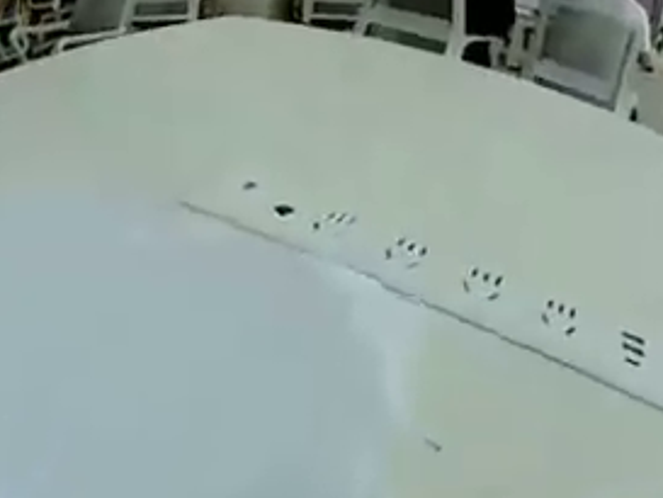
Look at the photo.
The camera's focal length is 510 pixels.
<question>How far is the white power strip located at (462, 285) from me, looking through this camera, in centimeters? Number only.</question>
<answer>24.8</answer>
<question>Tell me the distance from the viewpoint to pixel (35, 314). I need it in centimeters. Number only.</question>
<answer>19.6</answer>
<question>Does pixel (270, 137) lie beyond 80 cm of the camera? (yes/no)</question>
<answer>no</answer>
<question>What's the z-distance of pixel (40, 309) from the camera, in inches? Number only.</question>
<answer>7.8</answer>
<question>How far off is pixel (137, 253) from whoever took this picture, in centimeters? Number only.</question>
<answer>24.1</answer>
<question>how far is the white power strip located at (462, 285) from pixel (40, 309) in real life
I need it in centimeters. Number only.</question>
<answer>20.0</answer>
